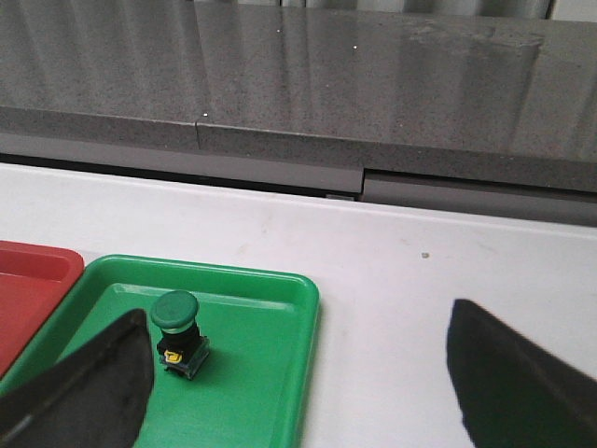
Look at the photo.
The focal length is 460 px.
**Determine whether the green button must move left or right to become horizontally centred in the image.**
Right

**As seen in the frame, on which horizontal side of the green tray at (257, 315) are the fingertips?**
Right

